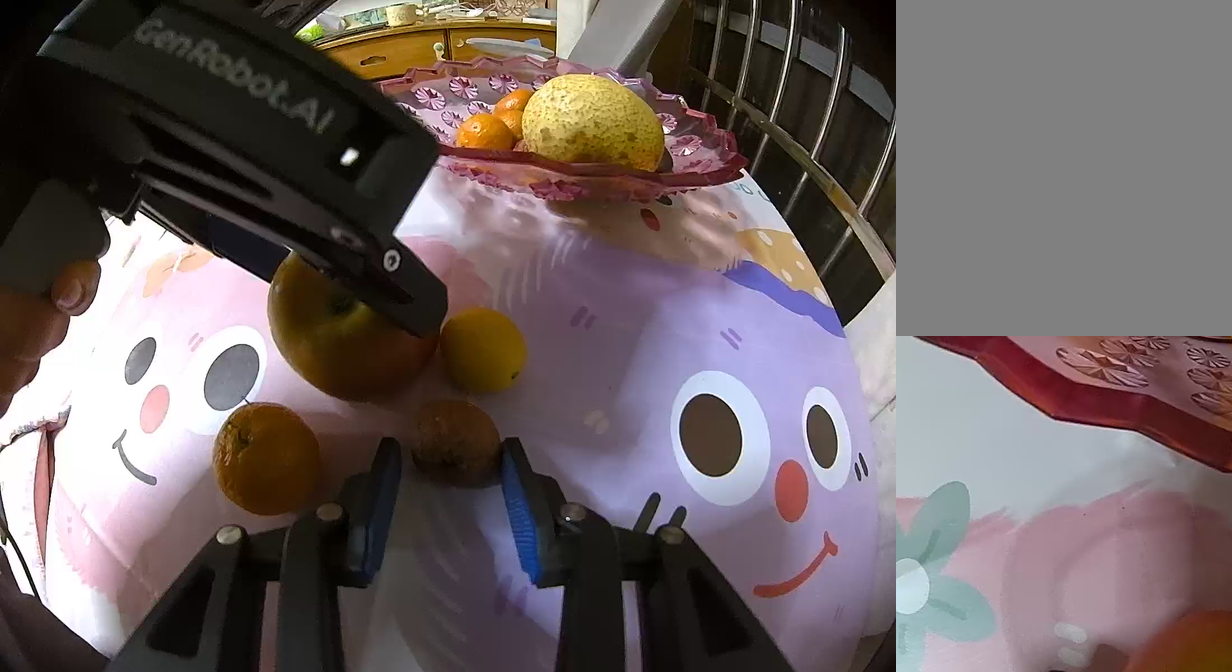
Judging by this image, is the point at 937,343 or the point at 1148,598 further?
the point at 1148,598

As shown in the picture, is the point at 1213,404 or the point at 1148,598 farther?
the point at 1148,598

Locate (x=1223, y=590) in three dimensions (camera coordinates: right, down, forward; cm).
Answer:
(5.9, 3.2, 13.6)

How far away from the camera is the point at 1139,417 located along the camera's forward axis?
0.265 feet

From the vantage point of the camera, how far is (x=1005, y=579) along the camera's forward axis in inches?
5.59

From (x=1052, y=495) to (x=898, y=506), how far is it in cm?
6.4

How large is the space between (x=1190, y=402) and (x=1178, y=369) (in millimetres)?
39

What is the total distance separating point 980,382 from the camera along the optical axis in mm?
162

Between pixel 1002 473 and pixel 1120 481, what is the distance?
45 mm

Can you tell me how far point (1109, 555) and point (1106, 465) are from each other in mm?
34

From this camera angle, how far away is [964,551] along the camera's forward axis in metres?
0.145

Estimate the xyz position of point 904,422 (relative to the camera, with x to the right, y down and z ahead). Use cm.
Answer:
(-7.2, -3.7, 16.0)

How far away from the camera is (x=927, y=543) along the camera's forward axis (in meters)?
0.147

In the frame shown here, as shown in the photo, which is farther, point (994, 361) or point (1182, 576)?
point (1182, 576)

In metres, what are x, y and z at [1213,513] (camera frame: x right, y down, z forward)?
(0.057, 0.003, 0.143)

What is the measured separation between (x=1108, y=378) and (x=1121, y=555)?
0.069 metres

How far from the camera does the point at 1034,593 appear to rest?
0.140 meters

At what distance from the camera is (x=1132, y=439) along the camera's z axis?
152 mm

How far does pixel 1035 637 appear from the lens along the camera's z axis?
136mm

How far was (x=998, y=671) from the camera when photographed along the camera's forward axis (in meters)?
0.135

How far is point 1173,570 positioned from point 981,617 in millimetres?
74
